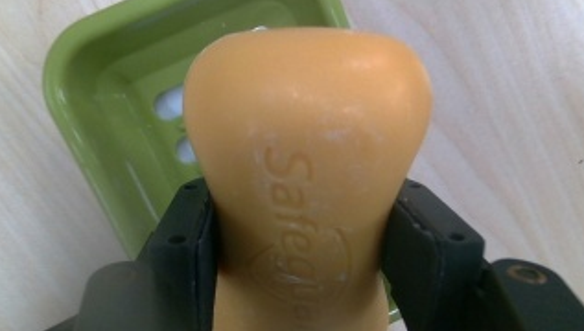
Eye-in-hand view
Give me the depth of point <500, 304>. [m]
0.064 metres from the camera.
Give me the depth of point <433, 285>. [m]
0.072 metres from the camera.
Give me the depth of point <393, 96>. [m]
0.073 metres from the camera.
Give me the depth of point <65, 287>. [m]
0.149 metres from the camera.
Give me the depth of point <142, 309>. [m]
0.059 metres from the camera.
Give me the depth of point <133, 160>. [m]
0.132 metres from the camera.
